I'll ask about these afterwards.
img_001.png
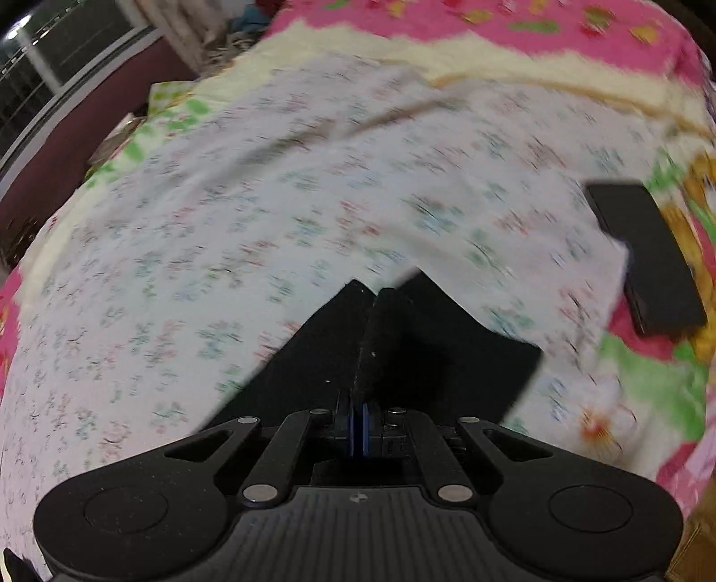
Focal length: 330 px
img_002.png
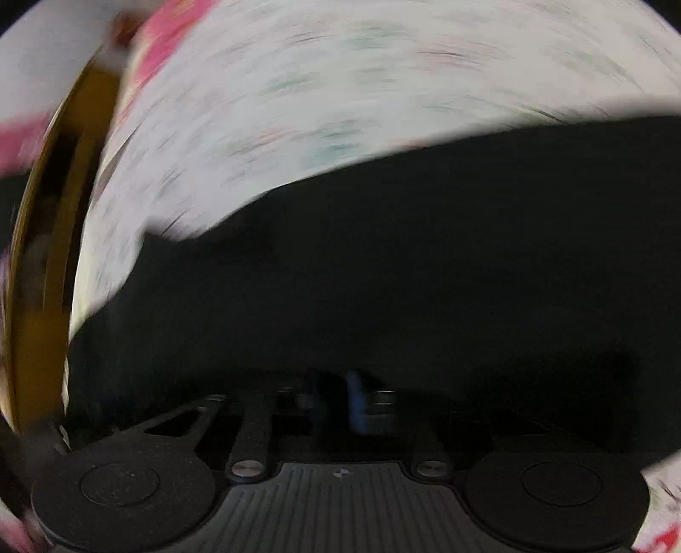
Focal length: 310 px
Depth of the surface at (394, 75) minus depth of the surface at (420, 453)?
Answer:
~12 cm
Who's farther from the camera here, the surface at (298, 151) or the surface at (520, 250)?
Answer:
the surface at (298, 151)
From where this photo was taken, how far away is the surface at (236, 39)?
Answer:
~30 cm
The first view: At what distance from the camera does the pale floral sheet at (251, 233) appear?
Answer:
~30 cm
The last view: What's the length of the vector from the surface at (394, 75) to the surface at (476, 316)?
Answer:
~18 cm
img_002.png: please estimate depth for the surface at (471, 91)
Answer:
~15 cm
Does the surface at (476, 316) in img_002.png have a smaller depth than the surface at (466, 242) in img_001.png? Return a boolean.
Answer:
true
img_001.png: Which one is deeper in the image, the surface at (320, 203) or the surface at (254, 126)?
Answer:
the surface at (254, 126)
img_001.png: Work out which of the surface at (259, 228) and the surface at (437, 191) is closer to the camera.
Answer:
the surface at (437, 191)
